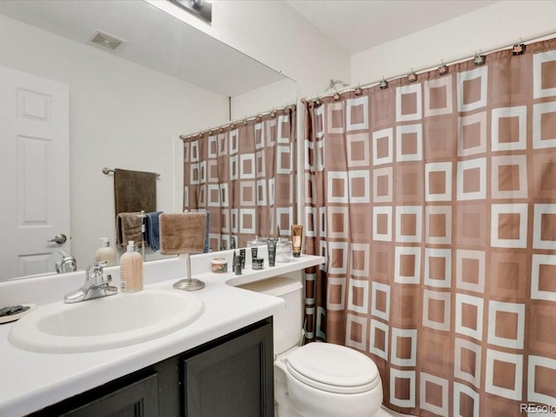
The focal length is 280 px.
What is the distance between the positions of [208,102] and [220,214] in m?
0.58

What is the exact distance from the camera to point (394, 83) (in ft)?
5.09

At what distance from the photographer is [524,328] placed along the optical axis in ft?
4.04

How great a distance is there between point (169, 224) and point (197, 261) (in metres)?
0.34

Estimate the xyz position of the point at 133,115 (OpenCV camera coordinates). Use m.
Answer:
(-0.59, -0.38, 1.12)

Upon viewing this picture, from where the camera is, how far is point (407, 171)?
151 cm

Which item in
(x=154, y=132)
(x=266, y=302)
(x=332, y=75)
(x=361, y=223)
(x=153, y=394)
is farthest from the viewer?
(x=332, y=75)

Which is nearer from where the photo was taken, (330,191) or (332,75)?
(330,191)

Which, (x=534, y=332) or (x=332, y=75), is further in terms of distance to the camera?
(x=332, y=75)

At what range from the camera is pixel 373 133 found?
1624mm

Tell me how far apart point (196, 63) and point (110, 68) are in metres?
0.41

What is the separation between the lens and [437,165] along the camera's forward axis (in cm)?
143

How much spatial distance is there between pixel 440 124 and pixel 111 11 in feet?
5.07

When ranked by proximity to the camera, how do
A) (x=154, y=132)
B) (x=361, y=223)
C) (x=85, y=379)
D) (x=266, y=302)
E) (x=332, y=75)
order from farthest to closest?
1. (x=332, y=75)
2. (x=361, y=223)
3. (x=154, y=132)
4. (x=266, y=302)
5. (x=85, y=379)

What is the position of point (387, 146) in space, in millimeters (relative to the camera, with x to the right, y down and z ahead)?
(608, -344, 1573)

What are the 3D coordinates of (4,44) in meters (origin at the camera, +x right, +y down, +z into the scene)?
(-0.83, -0.50, 0.83)

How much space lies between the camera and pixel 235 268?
1.30 m

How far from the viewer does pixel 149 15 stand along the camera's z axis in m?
1.17

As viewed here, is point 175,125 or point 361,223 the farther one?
point 361,223

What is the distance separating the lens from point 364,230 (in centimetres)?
166

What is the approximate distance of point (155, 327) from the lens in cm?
67

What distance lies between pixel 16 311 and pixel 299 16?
213 centimetres

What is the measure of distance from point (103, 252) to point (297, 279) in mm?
1100
